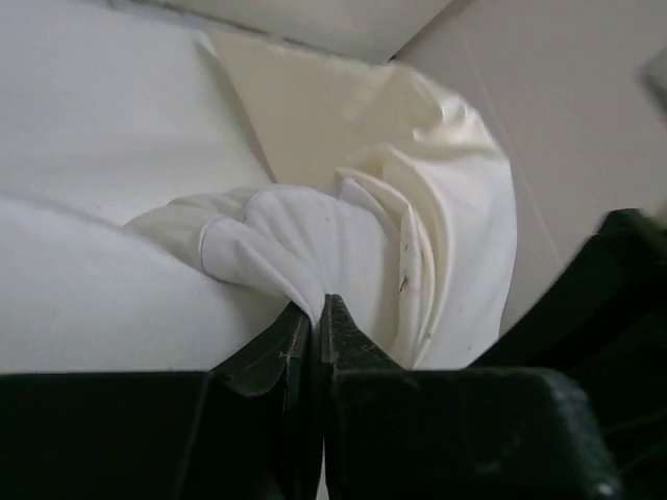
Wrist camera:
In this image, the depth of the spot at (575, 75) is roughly 66 centimeters.
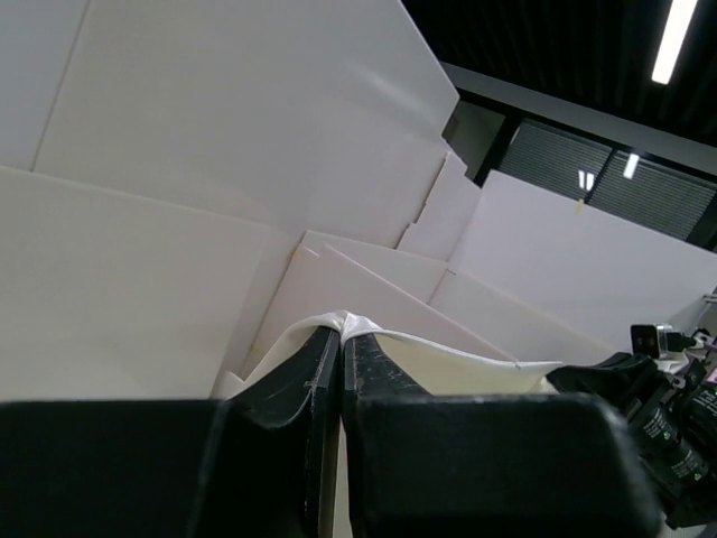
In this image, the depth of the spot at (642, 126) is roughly 390 centimeters.
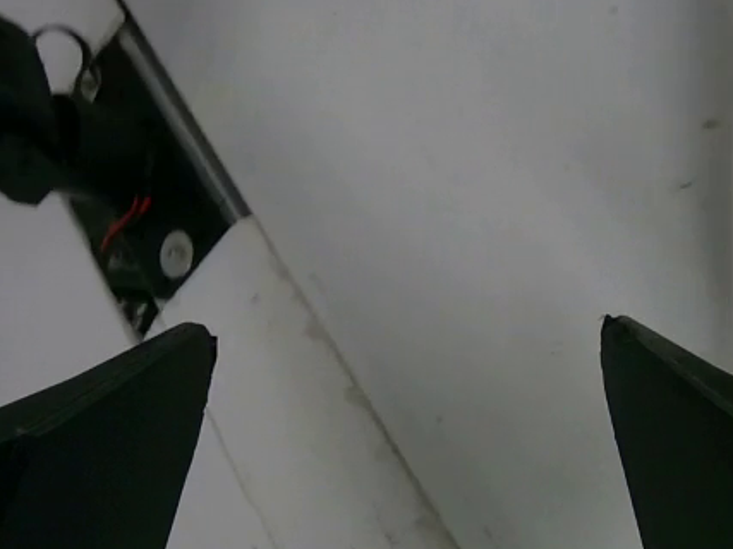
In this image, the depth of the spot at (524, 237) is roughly 31 centimeters.
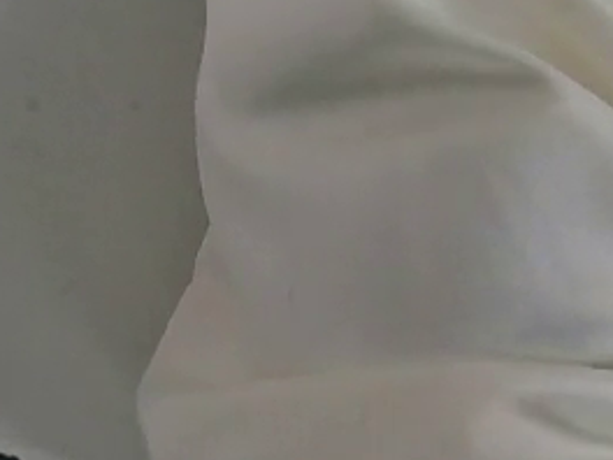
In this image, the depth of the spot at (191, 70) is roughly 23 centimeters.
